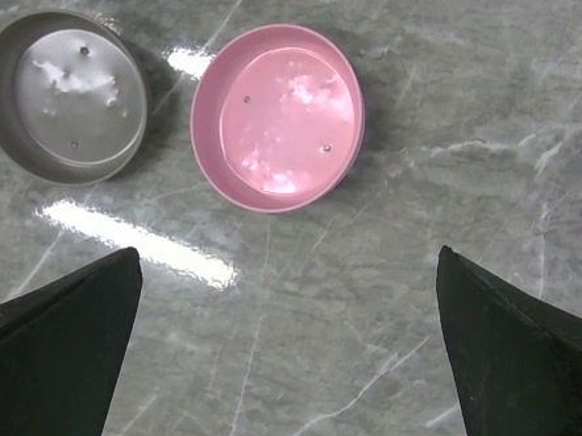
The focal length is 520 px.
The grey container at x=61, y=84 sits 34.9 centimetres from the camera.
In the photo, the pink container at x=277, y=111 is found to the left of the gripper.
The remaining forward travel before the fingers are even with the pink container at x=277, y=111 is 17.3 centimetres.
The lateral correction needed for the grey container at x=61, y=84 is to the left.
